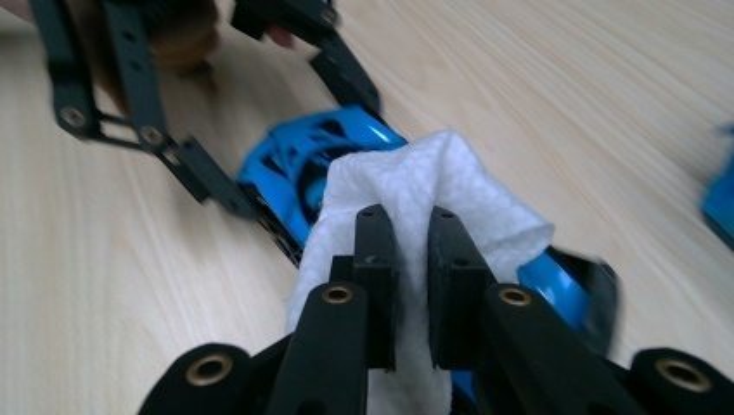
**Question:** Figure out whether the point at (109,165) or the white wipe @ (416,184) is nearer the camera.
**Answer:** the white wipe @ (416,184)

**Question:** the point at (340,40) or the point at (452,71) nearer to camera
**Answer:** the point at (340,40)

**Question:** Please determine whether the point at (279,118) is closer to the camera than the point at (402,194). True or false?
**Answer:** false

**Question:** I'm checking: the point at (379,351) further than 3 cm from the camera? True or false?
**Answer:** true

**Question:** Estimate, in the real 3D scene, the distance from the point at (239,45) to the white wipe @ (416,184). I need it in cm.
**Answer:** ~19.6 cm

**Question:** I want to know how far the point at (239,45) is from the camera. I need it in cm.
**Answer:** ~23.2 cm

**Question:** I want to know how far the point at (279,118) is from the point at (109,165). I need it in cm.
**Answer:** ~8.5 cm

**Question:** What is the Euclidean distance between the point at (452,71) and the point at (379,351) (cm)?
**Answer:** ~18.6 cm

